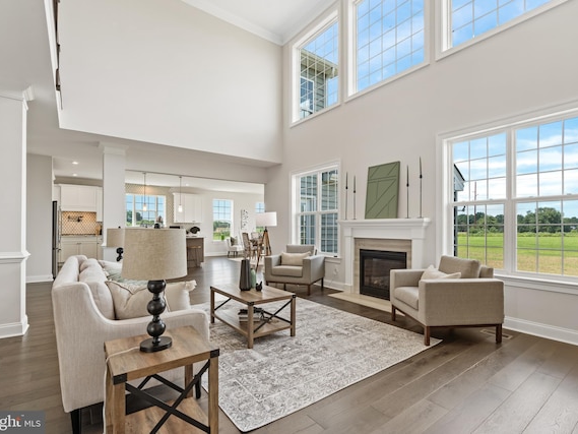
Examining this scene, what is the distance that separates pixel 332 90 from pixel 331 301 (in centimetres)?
415

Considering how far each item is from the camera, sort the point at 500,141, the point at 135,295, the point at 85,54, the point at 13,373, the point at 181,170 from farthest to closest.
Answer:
the point at 181,170, the point at 85,54, the point at 500,141, the point at 13,373, the point at 135,295

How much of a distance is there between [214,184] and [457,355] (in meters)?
9.82

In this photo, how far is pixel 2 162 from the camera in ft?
11.7

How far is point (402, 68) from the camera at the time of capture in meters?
4.81

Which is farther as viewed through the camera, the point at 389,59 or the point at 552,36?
the point at 389,59

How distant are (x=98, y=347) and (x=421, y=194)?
4111mm

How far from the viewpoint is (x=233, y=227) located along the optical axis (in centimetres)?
1311

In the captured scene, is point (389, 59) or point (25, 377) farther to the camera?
point (389, 59)

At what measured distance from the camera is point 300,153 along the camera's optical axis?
6710 mm

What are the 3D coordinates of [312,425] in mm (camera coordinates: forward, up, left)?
(1811, -1233, -141)

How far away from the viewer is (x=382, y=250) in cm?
494

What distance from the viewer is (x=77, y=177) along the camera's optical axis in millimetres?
9782

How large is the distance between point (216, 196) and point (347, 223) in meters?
8.40

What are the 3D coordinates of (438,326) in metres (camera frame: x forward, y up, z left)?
(2.99, -1.09, -1.48)

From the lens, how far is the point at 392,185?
4.73 m

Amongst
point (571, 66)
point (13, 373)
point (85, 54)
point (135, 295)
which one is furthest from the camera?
point (85, 54)

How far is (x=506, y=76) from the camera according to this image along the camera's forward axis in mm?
3497

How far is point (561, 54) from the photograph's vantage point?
309cm

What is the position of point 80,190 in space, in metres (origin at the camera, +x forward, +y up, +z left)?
(9.42, 0.79, 6.22)

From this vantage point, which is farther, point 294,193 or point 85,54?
point 294,193

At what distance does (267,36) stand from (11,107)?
5.17 metres

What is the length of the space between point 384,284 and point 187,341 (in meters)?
3.84
